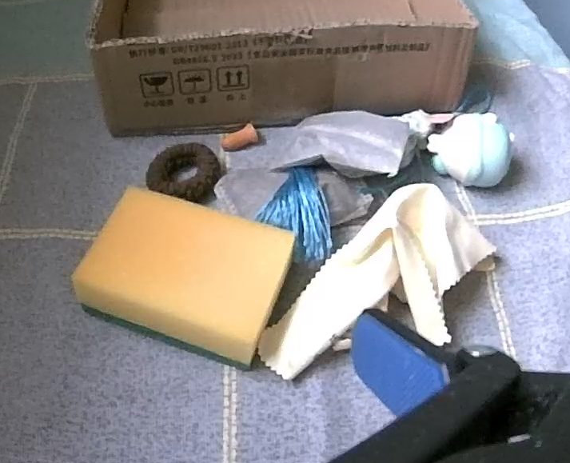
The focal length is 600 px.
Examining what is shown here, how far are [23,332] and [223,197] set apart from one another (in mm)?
146

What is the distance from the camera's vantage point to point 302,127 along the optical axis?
37.3 centimetres

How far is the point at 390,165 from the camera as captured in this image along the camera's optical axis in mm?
339

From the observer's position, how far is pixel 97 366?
30.1 centimetres

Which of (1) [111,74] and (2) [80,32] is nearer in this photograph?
(1) [111,74]

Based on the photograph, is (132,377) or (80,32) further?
(80,32)

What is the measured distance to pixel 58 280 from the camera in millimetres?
331

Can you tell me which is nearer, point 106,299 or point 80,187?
point 106,299

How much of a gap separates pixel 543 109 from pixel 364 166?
0.20 metres

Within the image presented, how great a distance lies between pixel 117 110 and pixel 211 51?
0.260ft

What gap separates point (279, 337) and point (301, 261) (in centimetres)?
5.9

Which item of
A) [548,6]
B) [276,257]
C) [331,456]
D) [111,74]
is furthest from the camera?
[548,6]

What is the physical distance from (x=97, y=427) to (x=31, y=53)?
1.113 ft

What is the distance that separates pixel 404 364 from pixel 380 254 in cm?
18.9

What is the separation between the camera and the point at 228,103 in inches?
15.58

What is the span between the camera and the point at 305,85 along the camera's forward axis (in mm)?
394

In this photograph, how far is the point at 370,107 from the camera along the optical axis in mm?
416

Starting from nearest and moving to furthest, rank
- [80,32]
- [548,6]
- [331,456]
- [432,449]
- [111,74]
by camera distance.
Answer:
[432,449], [331,456], [111,74], [80,32], [548,6]

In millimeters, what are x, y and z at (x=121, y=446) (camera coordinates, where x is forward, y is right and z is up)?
(276, -77, -109)

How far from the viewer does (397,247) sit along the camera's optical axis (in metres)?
0.30

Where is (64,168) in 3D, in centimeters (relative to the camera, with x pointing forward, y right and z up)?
(38.6, -15.0, 4.2)

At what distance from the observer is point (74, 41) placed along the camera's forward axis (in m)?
0.48

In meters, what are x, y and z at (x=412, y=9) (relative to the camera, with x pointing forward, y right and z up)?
(0.495, 0.120, 0.190)
